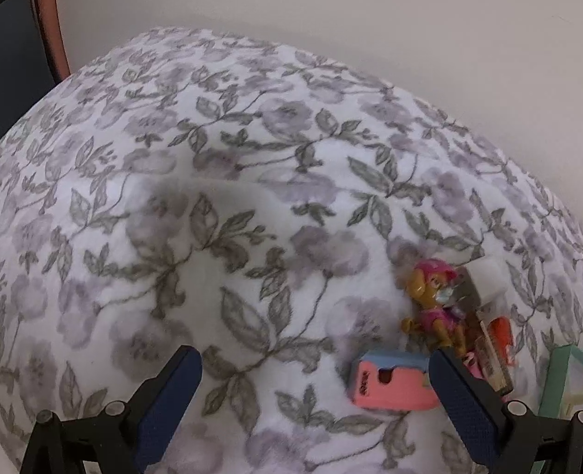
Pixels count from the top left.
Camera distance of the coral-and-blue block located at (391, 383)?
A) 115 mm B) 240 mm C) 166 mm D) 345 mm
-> C
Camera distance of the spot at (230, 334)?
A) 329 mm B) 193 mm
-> B
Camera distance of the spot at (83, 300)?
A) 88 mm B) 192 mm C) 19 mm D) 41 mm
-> B
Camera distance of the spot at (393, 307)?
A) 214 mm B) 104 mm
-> A
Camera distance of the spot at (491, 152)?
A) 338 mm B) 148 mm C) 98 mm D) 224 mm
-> A
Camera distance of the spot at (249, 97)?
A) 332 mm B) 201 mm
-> A
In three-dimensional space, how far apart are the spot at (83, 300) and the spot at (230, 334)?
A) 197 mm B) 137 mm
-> B
